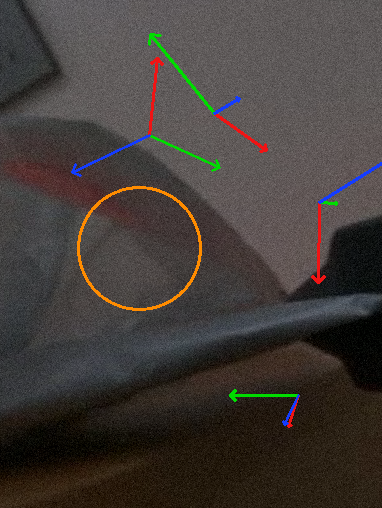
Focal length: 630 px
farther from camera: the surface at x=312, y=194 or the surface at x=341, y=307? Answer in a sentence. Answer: Comparing the surface at x=341, y=307 and the surface at x=312, y=194, the more distant object is the surface at x=312, y=194.
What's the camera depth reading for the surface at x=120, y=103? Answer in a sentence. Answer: The surface at x=120, y=103 is at a depth of 20 inches.
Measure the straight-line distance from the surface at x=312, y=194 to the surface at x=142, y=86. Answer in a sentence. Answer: The distance from the surface at x=312, y=194 to the surface at x=142, y=86 is 5 inches.
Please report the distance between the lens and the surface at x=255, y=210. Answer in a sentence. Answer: From the viewpoint of this photo, the surface at x=255, y=210 is 19 inches away.
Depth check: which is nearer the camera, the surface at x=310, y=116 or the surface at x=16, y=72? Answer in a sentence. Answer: Comparing how far the surface at x=310, y=116 and the surface at x=16, y=72 are from the camera, the nearer is the surface at x=310, y=116.
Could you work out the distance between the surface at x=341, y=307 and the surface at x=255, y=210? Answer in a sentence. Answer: The distance of the surface at x=341, y=307 from the surface at x=255, y=210 is about 14 inches.
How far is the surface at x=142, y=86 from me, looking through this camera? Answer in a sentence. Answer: The camera depth at the surface at x=142, y=86 is 20 inches.
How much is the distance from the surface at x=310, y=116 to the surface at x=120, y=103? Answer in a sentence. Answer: The actual distance between the surface at x=310, y=116 and the surface at x=120, y=103 is close to 5 inches.
